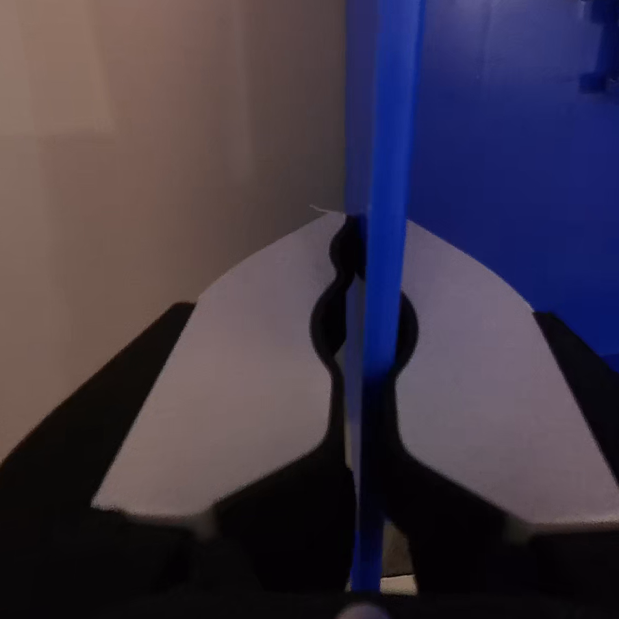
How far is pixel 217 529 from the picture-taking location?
6.7 centimetres

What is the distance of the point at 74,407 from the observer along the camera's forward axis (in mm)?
81

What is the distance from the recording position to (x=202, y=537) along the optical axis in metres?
0.066

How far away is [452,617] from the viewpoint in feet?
0.173

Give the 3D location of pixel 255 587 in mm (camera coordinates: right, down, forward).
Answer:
(-5, 28, 60)

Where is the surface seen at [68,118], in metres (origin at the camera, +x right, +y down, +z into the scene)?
(-0.065, -0.054, 0.156)

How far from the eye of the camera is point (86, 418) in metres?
0.080

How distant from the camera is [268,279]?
4.03 inches

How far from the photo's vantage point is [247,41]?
14.7 centimetres

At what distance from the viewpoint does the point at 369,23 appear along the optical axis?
0.077 metres
